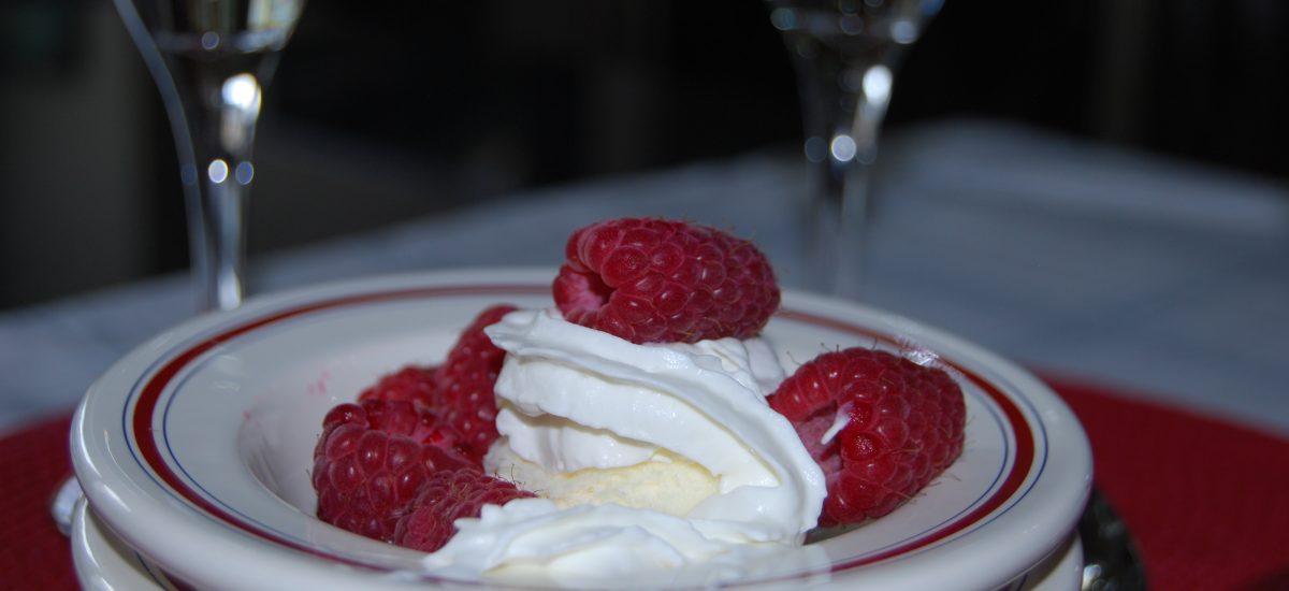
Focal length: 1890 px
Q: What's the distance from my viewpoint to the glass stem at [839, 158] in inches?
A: Approx. 14 inches.
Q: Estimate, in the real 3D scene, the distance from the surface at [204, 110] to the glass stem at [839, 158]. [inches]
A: Approx. 5 inches.
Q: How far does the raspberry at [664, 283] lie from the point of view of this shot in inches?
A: Approx. 9 inches.
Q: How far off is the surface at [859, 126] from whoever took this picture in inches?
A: Approx. 14 inches.
